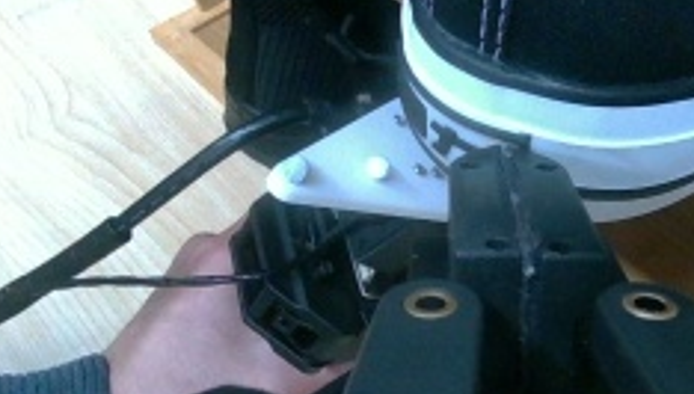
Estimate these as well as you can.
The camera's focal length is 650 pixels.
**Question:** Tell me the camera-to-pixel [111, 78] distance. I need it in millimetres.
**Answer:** Close to 446 mm.

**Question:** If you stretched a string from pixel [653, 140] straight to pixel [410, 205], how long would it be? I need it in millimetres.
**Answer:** Close to 82 mm.

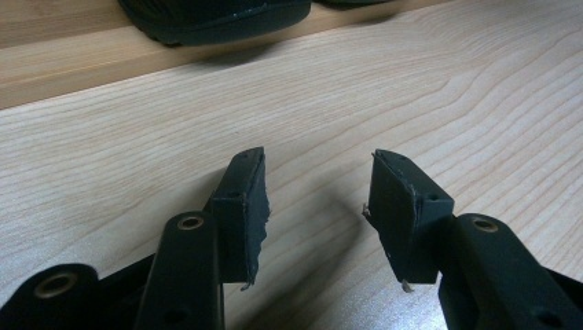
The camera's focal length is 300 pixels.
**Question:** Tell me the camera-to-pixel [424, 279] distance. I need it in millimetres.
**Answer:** Close to 76 mm.

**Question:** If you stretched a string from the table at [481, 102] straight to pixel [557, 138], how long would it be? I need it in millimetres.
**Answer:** Close to 42 mm.

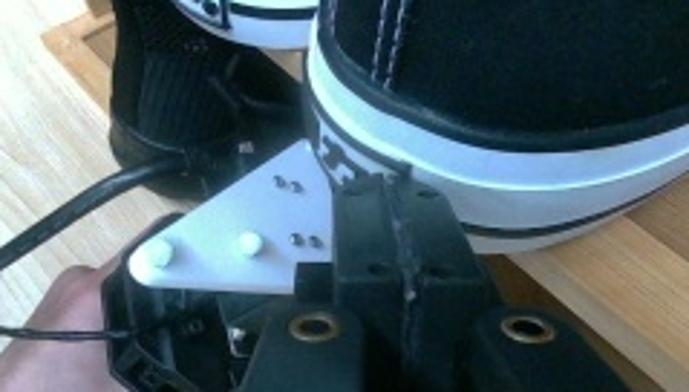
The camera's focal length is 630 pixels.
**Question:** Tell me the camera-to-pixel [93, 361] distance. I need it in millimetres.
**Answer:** Close to 225 mm.

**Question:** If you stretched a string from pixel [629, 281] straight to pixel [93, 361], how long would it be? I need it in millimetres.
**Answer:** Close to 185 mm.

